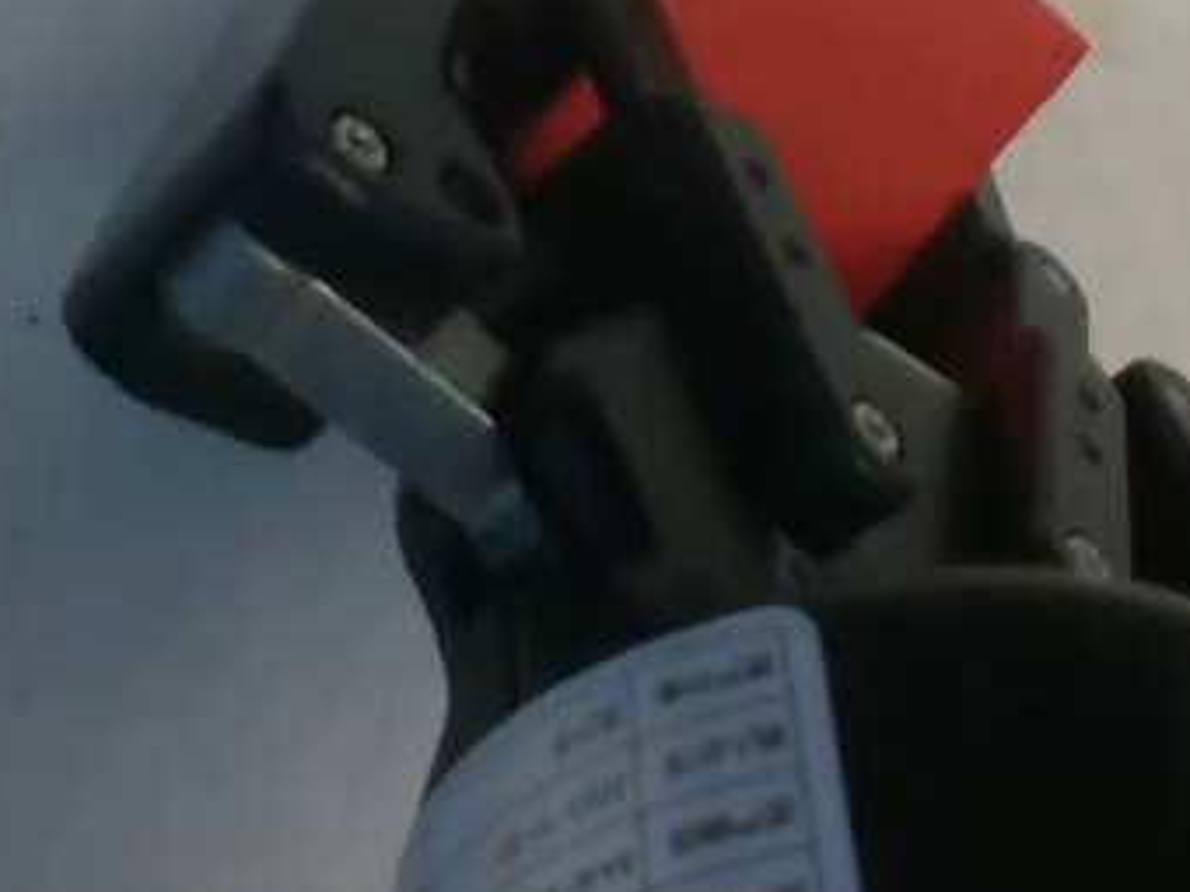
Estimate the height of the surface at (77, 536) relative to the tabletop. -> 0.0 cm
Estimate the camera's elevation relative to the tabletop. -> 24.8 cm
